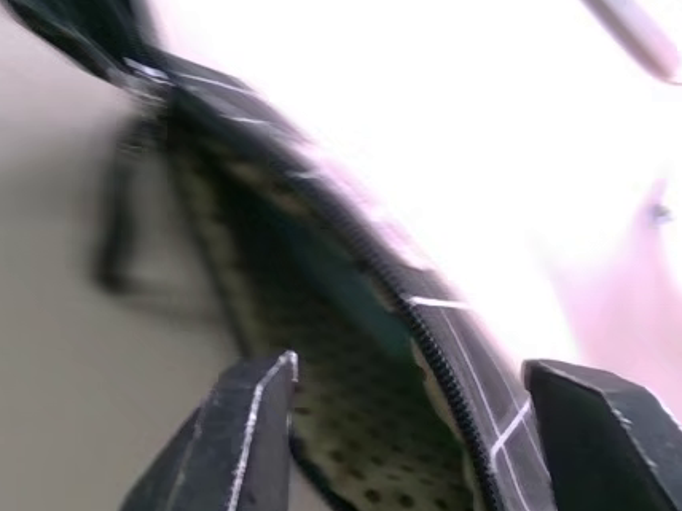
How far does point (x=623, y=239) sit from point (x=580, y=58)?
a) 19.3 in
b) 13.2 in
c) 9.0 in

c

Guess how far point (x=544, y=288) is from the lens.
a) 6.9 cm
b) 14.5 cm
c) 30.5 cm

c

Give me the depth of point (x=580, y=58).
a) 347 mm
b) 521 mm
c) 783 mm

b

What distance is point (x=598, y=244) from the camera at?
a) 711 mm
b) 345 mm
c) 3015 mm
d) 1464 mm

b

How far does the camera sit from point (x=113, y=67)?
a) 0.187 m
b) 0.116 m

a

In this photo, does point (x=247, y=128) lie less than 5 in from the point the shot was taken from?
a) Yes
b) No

b

